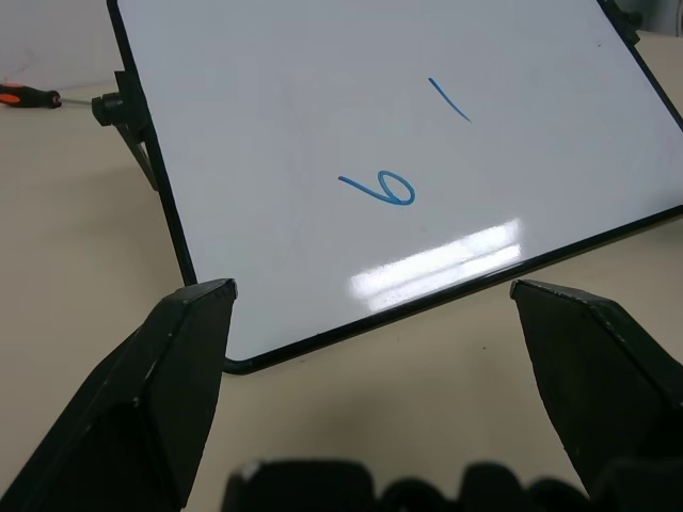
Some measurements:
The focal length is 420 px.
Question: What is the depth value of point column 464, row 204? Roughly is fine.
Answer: approx. 190 millimeters

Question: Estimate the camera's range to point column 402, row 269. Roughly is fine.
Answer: approx. 175 millimeters

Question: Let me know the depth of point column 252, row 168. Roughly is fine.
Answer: approx. 181 millimeters

